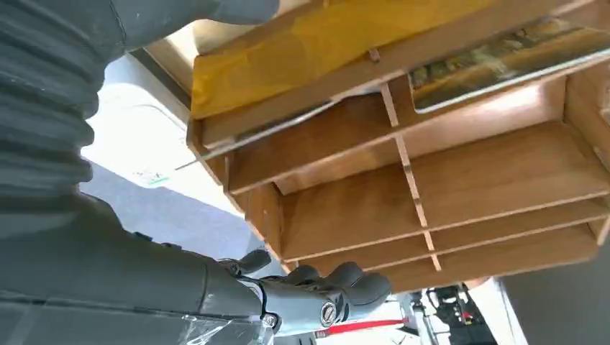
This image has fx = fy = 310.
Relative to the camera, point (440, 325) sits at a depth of 192.4 centimetres.
